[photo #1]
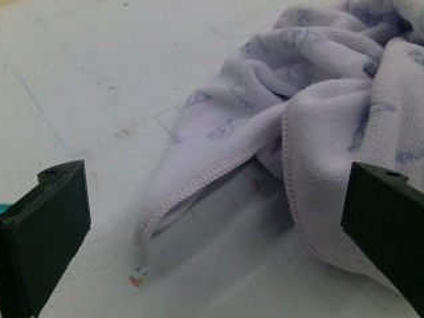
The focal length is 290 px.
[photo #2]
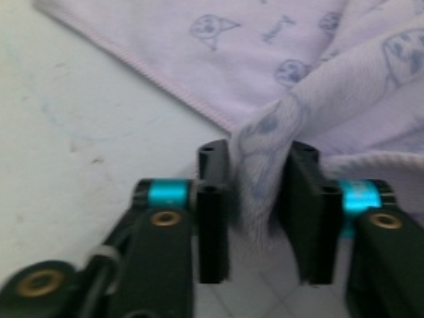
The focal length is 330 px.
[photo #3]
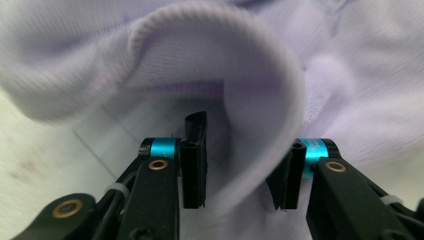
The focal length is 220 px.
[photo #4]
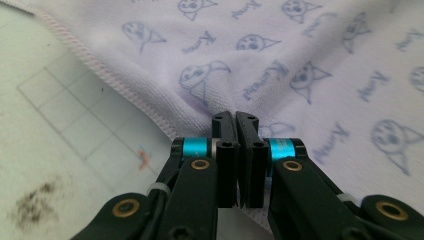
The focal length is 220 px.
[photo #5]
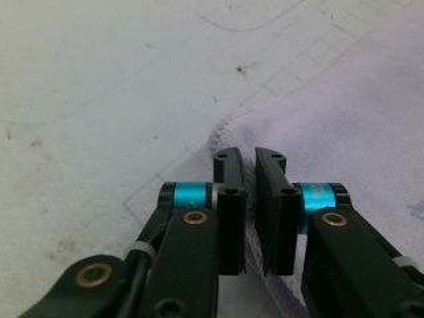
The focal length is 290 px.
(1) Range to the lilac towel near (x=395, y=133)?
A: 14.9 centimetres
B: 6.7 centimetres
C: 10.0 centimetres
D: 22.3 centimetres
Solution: A
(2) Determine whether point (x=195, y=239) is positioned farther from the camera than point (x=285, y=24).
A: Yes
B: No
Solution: B
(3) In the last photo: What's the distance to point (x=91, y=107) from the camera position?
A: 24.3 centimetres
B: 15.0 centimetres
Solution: B
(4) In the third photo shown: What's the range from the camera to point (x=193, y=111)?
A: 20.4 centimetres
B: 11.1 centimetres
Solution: B
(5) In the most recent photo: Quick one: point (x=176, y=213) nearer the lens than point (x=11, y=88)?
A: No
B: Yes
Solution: B
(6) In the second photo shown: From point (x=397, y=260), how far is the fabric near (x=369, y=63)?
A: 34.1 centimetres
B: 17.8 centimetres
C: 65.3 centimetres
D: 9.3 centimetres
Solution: D
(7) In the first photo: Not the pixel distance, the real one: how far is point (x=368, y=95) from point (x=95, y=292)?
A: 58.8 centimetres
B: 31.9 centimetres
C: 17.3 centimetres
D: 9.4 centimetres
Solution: C
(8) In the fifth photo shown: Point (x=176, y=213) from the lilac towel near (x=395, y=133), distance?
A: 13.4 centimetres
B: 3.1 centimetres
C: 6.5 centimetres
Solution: A
